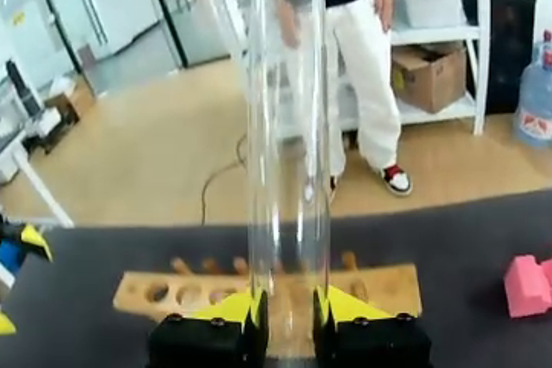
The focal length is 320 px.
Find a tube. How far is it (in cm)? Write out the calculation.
Location: (286, 61)
Opposite edges: (250, 235), (327, 235)
Size in the image = 327 - 250 = 77 px
True size ~ 2.3 cm
Distance = focal length * true size / size in the image = 320 * 2.3 / 77 = 9.6 cm
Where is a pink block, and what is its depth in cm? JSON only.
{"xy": [528, 290], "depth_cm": 20.3}
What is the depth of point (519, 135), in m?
1.405
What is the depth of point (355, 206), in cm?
137.4
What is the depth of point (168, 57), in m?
3.477
